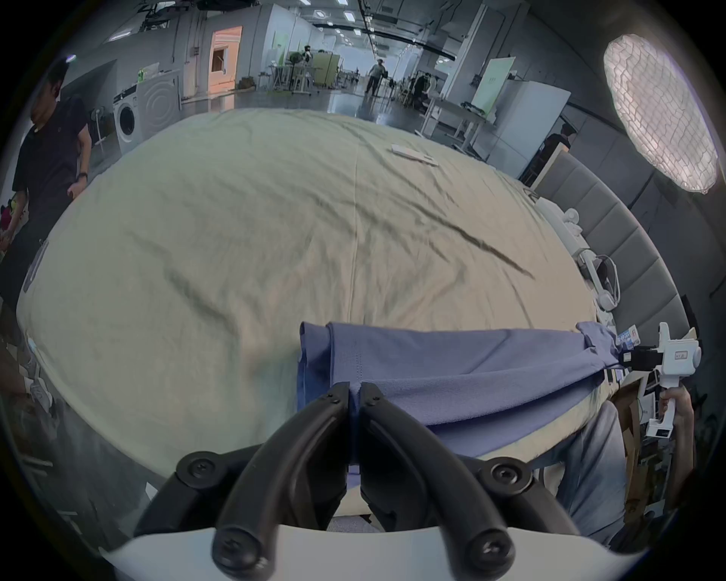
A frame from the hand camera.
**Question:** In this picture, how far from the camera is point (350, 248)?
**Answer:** about 10.8 inches

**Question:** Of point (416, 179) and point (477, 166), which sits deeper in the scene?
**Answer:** point (477, 166)

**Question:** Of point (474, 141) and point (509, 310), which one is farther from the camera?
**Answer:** point (474, 141)

